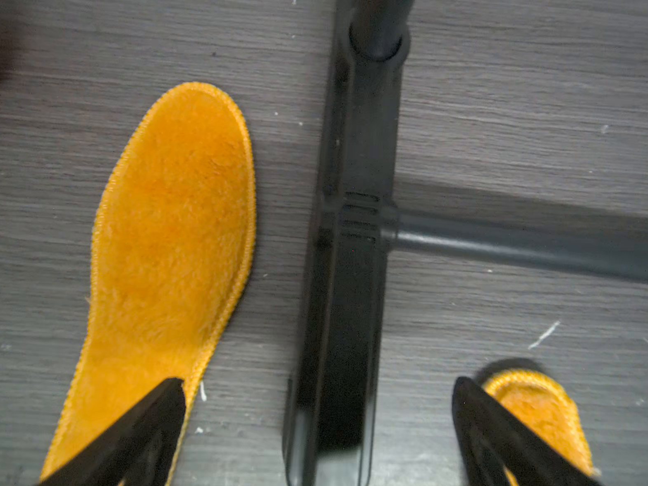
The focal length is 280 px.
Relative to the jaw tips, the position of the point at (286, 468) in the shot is lower.
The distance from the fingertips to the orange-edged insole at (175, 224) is 10.1 cm.
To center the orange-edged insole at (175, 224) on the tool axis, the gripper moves 6.9 cm left and 3.0 cm up.
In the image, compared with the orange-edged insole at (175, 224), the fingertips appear lower.
